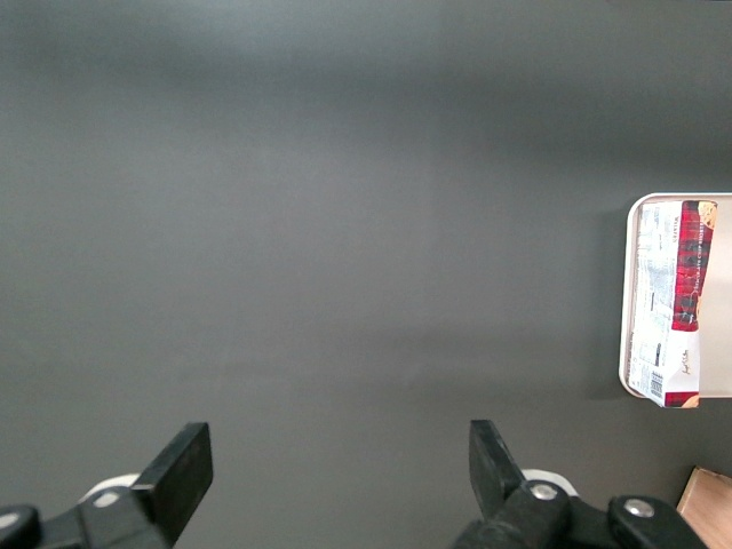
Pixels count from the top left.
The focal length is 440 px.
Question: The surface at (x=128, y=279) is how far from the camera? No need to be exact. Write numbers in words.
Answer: Twenty-two inches

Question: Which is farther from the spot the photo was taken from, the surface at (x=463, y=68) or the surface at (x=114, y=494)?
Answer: The surface at (x=463, y=68)

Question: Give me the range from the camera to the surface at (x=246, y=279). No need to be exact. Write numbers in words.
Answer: Twenty-two inches

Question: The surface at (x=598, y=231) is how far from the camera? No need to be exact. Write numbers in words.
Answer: Twenty-two inches

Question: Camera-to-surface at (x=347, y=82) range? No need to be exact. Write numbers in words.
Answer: Twenty-one inches

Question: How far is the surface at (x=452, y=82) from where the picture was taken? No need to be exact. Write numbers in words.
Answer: Twenty-one inches

